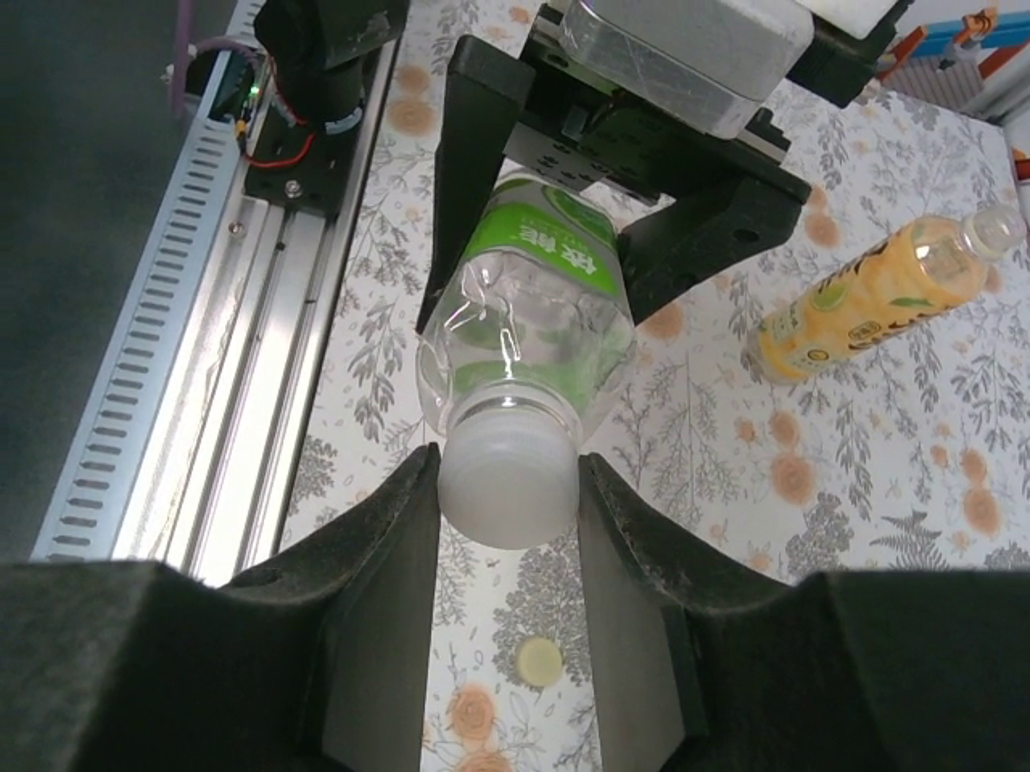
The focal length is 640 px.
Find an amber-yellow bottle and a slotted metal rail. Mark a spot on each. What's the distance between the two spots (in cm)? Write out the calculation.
Amber-yellow bottle: pixel (877, 298), depth ≈ 41.7 cm
Slotted metal rail: pixel (193, 306), depth ≈ 43.2 cm
Gap across the image ≈ 46.1 cm
Depth gap = 43.2 - 41.7 = 1.5 cm
Straight-line distance = √(gap across the image² + depth gap²) = √(46.1² + 1.5²) = 46.1 cm
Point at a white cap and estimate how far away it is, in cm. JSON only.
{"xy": [507, 483], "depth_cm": 13.5}
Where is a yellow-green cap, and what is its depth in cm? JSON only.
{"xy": [538, 660], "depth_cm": 41.5}
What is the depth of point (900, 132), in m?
0.705
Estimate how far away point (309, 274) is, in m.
0.463
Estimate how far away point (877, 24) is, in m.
0.115
